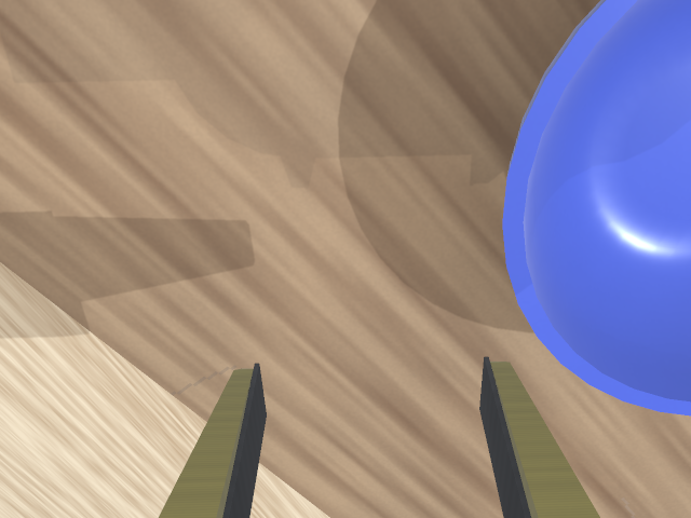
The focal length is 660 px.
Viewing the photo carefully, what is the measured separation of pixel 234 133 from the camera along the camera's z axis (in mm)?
118

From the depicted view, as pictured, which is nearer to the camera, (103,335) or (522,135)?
(522,135)

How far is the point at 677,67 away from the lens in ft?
0.35

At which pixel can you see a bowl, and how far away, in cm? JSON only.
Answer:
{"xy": [681, 205], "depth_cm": 11.8}

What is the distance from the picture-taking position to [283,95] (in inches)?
4.50

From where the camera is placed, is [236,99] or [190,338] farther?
[190,338]

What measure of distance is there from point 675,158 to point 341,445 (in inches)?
3.69

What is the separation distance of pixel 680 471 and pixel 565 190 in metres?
0.09

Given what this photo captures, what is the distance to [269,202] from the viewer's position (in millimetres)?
124

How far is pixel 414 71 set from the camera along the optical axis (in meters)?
0.11

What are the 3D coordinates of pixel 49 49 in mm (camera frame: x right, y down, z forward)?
(-49, -35, 112)

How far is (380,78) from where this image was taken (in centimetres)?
11.2

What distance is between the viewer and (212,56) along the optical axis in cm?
11.1

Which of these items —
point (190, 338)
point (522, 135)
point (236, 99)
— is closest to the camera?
point (522, 135)

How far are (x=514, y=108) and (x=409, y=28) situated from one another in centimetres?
2.3

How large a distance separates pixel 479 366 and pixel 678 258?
0.04 meters

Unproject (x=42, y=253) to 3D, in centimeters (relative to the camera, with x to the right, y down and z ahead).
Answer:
(-5.9, -0.1, 13.1)

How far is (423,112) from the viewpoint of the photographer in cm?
11.5
